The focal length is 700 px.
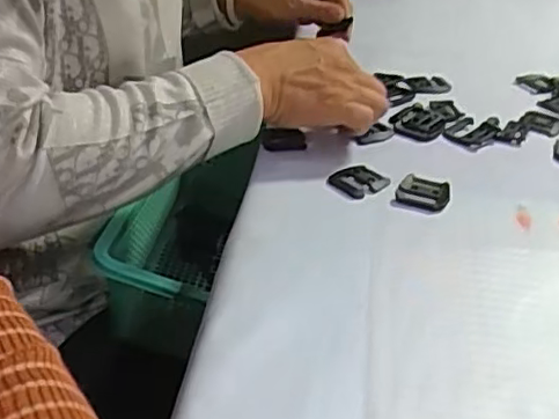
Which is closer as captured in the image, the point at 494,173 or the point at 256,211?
the point at 256,211

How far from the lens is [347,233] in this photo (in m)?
0.484

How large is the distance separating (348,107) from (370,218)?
0.102 meters

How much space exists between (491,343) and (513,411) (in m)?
0.047

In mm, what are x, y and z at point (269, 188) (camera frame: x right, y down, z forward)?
(-8, -17, 539)

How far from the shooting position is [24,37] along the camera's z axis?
0.417 meters

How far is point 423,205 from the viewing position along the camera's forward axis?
51.8cm

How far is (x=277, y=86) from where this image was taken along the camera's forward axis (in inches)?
21.89

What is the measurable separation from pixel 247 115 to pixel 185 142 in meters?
0.057

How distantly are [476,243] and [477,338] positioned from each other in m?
0.098

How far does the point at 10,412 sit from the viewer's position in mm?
243

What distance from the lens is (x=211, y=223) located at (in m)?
0.779

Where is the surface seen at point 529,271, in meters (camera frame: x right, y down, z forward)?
(0.162, 0.040, 0.461)

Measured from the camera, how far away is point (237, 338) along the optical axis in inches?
15.27

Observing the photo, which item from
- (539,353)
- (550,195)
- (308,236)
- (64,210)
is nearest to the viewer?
(539,353)

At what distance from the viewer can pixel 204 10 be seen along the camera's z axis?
2.775 feet

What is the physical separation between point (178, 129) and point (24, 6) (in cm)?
12.5

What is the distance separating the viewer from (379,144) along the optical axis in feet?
1.989

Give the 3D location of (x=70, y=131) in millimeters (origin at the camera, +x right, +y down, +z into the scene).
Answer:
(-128, -48, 421)

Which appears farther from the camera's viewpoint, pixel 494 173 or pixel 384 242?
pixel 494 173

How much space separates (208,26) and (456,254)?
50.7cm

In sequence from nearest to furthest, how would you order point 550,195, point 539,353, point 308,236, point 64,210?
point 539,353, point 64,210, point 308,236, point 550,195
